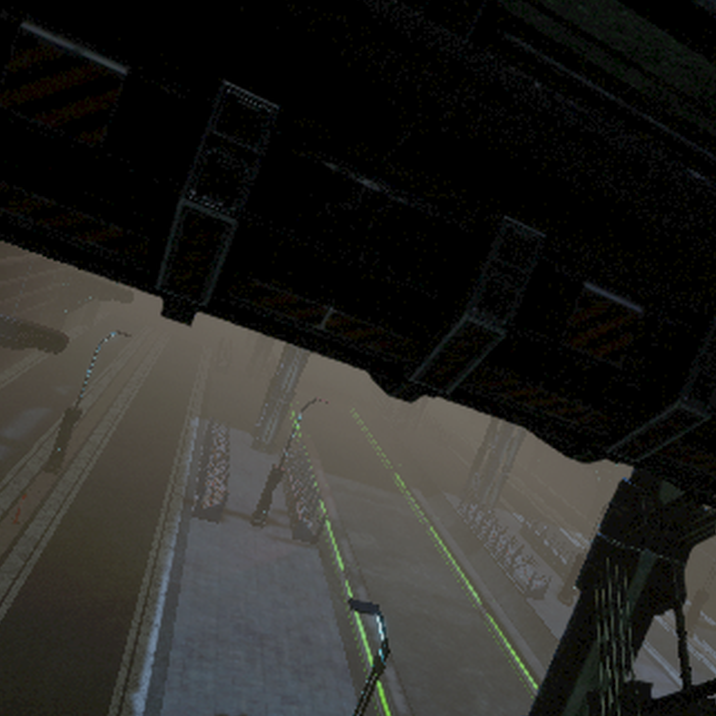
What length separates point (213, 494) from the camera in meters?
29.7

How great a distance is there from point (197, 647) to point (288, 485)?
48.5 feet

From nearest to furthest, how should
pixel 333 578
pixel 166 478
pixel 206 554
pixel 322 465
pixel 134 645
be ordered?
1. pixel 134 645
2. pixel 206 554
3. pixel 333 578
4. pixel 166 478
5. pixel 322 465

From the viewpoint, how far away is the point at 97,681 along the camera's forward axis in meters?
17.2

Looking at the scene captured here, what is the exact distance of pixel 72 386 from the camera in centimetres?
3972

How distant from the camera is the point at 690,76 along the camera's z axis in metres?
3.19

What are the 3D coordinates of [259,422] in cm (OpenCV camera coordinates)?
(-509, 368, 4107)

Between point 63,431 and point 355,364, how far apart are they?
2566cm

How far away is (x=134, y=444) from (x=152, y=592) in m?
13.2

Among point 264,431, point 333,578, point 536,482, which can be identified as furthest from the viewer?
point 536,482

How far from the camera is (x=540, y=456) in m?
63.9

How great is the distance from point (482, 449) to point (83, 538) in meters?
26.5

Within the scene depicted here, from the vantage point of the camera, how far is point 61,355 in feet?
149

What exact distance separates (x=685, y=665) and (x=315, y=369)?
72.1m

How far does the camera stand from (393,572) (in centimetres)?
3238

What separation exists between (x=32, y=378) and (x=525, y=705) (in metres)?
28.5

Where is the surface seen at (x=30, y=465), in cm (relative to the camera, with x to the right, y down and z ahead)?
(-1146, 395, 2804)

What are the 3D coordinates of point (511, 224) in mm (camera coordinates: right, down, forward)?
(753, -636, 3363)

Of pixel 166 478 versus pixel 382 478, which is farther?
pixel 382 478

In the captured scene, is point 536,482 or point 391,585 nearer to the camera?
point 391,585

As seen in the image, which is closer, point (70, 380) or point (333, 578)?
point (333, 578)

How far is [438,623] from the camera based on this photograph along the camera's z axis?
28525mm

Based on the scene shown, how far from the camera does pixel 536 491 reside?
56.6m
